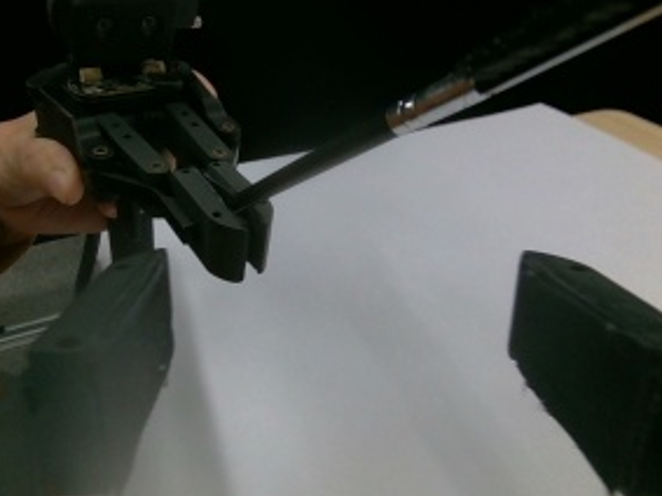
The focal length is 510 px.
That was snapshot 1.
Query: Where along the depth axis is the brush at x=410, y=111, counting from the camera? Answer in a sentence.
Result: From the lens, the brush at x=410, y=111 is about 3.8 inches away.
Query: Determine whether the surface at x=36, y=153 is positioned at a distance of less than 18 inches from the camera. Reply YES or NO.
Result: YES
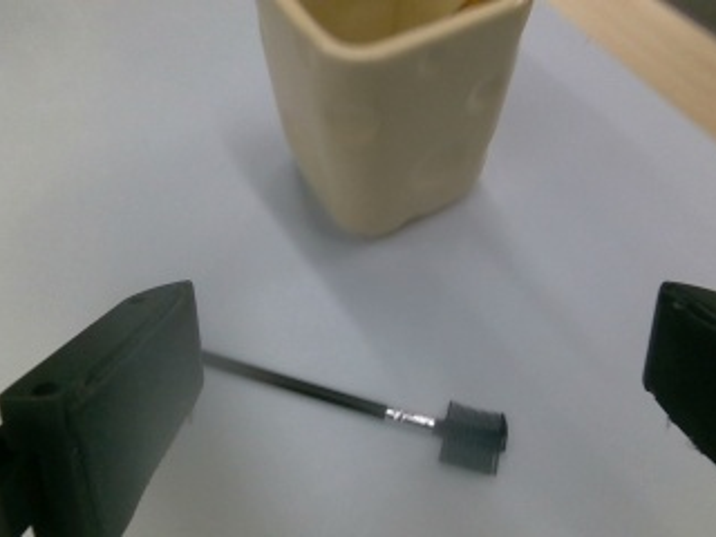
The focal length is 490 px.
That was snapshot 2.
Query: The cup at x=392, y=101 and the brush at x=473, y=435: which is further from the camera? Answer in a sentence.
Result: As for the cup at x=392, y=101 and the brush at x=473, y=435, the farther away is the brush.
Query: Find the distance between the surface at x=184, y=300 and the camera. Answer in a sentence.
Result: Looking through the camera, the surface at x=184, y=300 is about 3.3 inches away.
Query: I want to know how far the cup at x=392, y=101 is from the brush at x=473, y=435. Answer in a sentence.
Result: The actual distance between the cup at x=392, y=101 and the brush at x=473, y=435 is close to 5.1 inches.
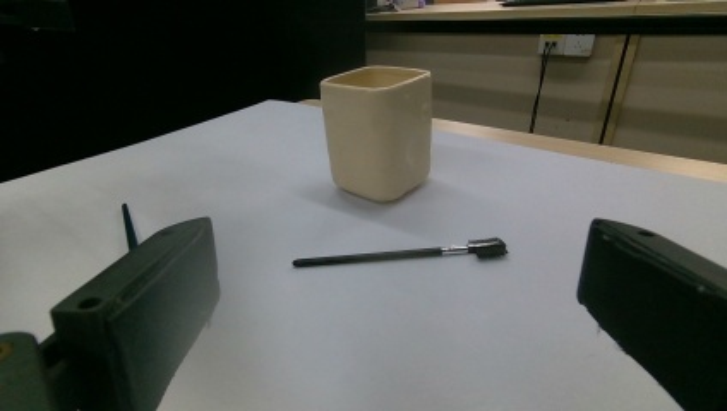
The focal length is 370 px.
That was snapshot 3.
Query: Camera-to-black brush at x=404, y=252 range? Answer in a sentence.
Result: From the viewpoint of this photo, the black brush at x=404, y=252 is 11.1 inches away.
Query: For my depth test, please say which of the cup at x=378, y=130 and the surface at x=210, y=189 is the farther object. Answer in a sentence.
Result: Comparing the cup at x=378, y=130 with the surface at x=210, y=189, the object at greater depth is the surface at x=210, y=189.
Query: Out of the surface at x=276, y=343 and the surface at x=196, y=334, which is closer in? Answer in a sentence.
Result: Between the surface at x=276, y=343 and the surface at x=196, y=334, the lens is nearest to the surface at x=196, y=334.
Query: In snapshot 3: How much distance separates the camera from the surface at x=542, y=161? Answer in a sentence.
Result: As far as I can tell, the surface at x=542, y=161 is 15.9 inches from the camera.
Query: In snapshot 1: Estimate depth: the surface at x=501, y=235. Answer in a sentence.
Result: Looking through the camera, the surface at x=501, y=235 is about 15.5 inches away.
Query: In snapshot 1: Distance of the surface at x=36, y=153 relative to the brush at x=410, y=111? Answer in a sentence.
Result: A straight line from the brush at x=410, y=111 to the surface at x=36, y=153 would be 6.7 inches long.
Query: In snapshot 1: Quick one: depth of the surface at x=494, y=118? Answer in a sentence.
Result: From the lens, the surface at x=494, y=118 is about 22.6 inches away.
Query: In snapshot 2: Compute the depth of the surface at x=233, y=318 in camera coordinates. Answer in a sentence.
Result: The surface at x=233, y=318 appears at a camera distance of 8.8 inches.
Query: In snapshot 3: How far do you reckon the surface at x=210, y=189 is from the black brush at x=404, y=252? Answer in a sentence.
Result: Measured in 3D, the distance from the surface at x=210, y=189 to the black brush at x=404, y=252 is 9.6 inches.
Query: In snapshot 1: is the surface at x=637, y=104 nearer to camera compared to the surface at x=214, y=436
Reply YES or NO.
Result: NO
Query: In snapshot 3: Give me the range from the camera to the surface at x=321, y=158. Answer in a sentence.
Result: Along the camera's viewing axis, the surface at x=321, y=158 is 18.2 inches out.
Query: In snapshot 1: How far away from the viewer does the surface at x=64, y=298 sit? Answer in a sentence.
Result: The distance between the lens and the surface at x=64, y=298 is 56.9 inches.
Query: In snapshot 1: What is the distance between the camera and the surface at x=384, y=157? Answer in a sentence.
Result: From where the picture was taken, the surface at x=384, y=157 is about 20.3 inches away.
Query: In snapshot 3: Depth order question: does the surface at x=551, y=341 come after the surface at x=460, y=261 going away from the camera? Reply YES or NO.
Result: NO
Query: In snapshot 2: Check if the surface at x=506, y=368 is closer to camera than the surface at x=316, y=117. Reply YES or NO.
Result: NO
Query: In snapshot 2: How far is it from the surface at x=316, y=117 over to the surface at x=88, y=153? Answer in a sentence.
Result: In the real scene, the surface at x=316, y=117 and the surface at x=88, y=153 are separated by 6.4 inches, point to point.
